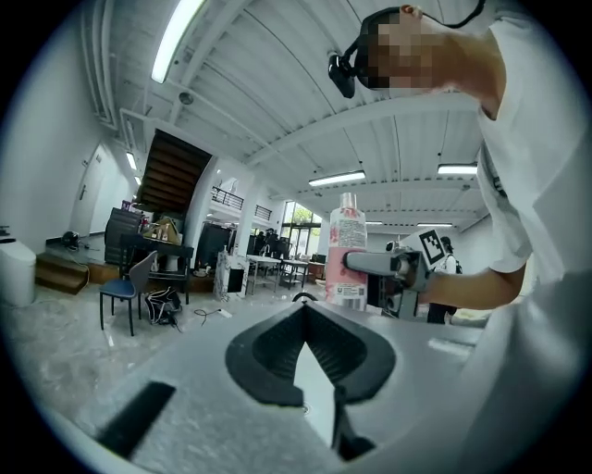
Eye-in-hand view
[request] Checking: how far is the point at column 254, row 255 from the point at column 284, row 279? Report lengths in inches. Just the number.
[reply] 52.2
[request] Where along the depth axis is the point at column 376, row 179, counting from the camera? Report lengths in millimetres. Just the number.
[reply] 2772
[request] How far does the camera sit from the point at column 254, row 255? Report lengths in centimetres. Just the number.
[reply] 326.9
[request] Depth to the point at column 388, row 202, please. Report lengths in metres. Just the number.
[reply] 3.668
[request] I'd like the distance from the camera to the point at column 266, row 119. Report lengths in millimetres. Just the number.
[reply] 1769
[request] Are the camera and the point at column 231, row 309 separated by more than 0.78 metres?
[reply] Yes
